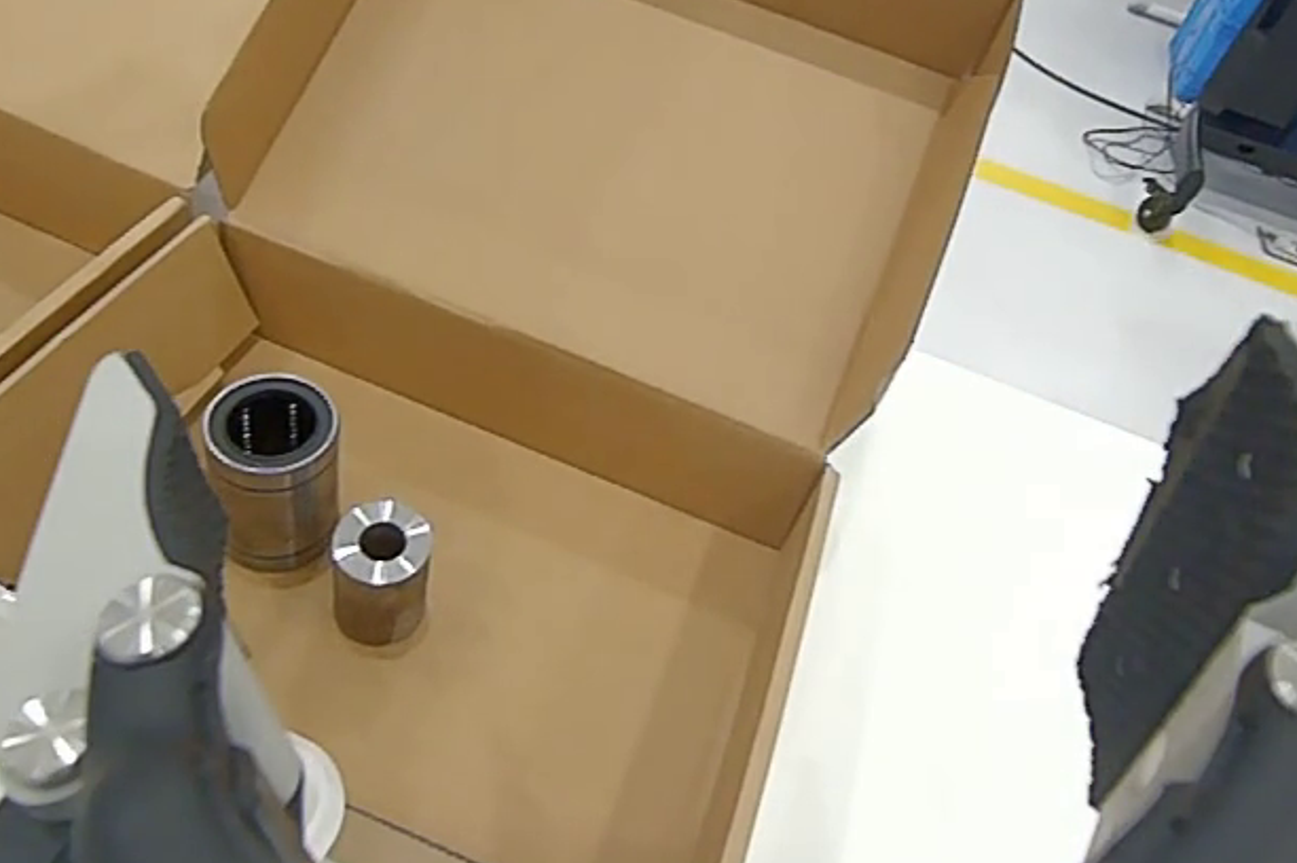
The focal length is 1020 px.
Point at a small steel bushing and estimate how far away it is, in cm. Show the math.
Pixel: (384, 565)
Endpoints: (370, 645), (388, 500)
Apparent size = √((388 − 370)² + (645 − 500)²) = 146 px
True size ≈ 6.1 cm
Distance from the camera = focal length × true size / apparent size = 1020 × 6.1 / 146 = 42.6 cm
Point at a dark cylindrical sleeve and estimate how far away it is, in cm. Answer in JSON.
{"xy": [267, 468], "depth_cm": 38.4}
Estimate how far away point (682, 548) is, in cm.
48.3
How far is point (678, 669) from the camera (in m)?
0.439
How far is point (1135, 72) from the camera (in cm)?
258.2
